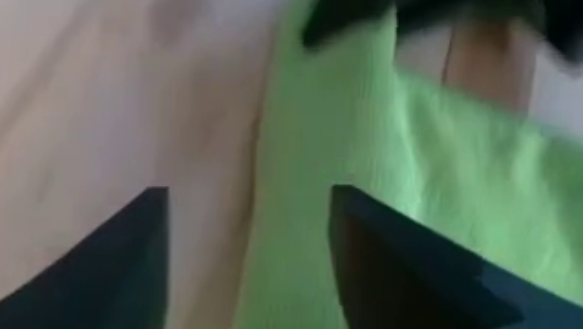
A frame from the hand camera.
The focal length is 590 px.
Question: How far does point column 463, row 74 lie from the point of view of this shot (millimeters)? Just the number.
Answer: 267

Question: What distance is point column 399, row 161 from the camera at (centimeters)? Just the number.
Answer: 22.8

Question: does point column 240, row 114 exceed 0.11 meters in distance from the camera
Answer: yes

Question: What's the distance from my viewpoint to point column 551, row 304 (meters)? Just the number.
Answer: 0.072

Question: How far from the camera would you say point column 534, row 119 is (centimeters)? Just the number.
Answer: 27.5

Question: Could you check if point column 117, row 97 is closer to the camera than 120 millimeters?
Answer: no

